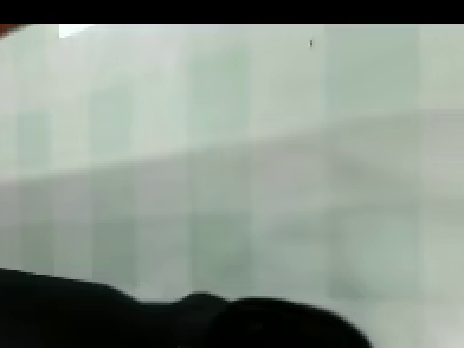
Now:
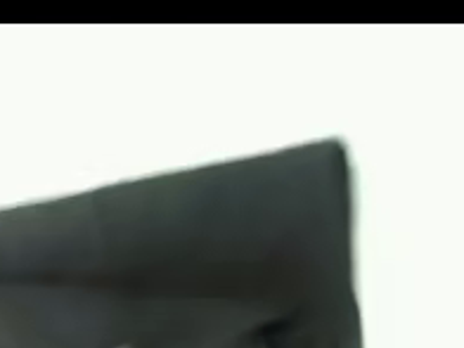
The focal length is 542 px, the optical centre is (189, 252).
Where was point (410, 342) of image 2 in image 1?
out of view
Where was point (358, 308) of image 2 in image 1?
out of view
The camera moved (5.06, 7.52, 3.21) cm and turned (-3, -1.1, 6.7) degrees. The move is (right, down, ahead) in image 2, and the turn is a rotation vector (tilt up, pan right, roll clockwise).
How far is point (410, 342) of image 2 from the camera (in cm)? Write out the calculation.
Same point in image 1: out of view, so can't triangulate
Estimated depth ≈ 17.5 cm
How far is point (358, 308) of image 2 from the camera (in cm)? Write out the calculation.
Same point in image 1: out of view, so can't triangulate
Estimated depth ≈ 17.7 cm
